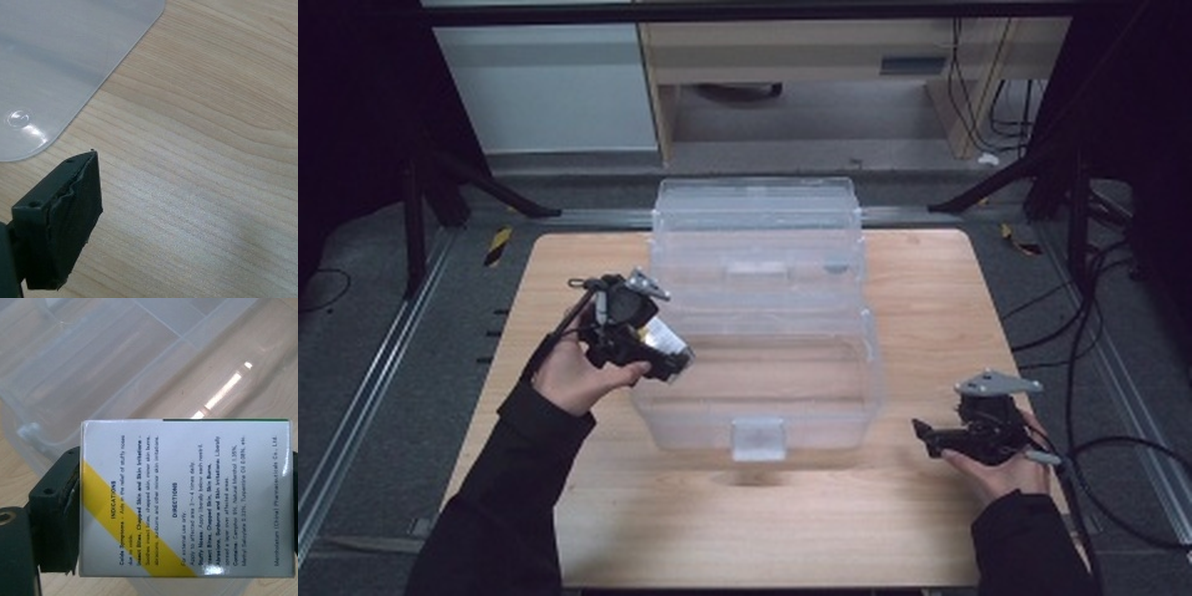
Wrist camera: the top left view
| further back: pixel (96, 245) or pixel (55, 283) | Pixel (96, 245) |
| depth to pixel (229, 52) | 0.184 meters |
| direct distance pixel (202, 50)–pixel (55, 283) | 0.167 meters |
| depth of pixel (213, 227) | 0.133 meters |
| pixel (202, 50) vs pixel (142, 175) nearer camera | Pixel (142, 175) |
